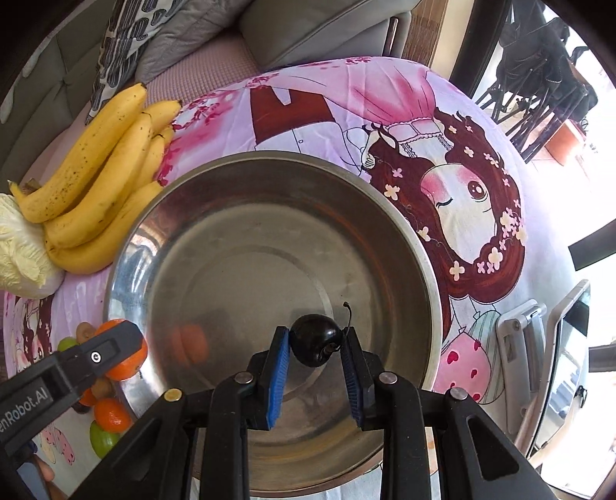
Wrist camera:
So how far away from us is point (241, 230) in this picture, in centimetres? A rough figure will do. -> 17 cm
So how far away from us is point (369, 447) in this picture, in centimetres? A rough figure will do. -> 11 cm
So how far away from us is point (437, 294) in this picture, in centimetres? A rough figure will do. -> 12 cm
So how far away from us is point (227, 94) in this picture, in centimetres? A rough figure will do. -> 23 cm
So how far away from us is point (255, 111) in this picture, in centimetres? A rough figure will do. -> 21 cm
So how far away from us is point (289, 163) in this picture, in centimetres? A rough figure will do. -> 15 cm
